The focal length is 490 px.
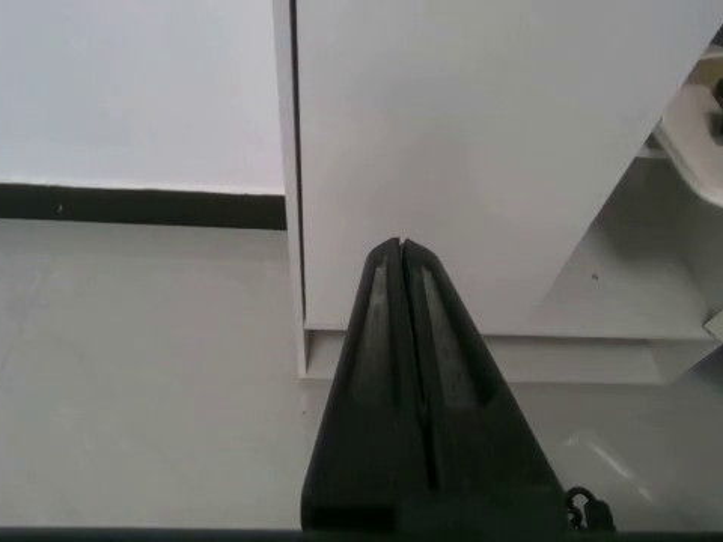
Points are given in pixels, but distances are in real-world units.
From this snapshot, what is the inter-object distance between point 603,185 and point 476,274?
140 millimetres

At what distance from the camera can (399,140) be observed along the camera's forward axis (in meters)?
0.356

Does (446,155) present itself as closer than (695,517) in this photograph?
Yes

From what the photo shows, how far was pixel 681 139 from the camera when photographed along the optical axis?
16.20 inches

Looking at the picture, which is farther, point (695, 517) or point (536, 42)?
point (695, 517)

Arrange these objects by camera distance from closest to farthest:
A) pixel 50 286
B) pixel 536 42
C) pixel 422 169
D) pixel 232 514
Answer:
pixel 536 42 → pixel 422 169 → pixel 232 514 → pixel 50 286

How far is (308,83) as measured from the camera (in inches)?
12.49

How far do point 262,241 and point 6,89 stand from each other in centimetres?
38.4

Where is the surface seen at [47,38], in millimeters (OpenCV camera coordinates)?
(-371, -275, 577)

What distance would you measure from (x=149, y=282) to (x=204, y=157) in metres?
0.203

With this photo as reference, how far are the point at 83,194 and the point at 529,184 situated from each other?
2.150 feet

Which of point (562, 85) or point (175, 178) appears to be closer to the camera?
point (562, 85)

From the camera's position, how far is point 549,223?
1.408 ft

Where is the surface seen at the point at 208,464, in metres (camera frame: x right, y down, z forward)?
(-0.186, 0.235, 0.591)

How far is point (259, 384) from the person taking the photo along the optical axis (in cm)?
65.5

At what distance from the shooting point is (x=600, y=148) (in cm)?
36.7

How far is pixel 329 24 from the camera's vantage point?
0.289 meters

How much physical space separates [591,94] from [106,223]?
724mm

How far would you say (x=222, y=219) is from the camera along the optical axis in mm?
779

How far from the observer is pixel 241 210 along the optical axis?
2.513 feet

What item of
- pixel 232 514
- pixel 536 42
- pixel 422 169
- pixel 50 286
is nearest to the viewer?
pixel 536 42

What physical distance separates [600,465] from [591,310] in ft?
0.698

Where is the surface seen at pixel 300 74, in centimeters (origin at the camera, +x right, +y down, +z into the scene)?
(-3.9, -12.5, 31.2)
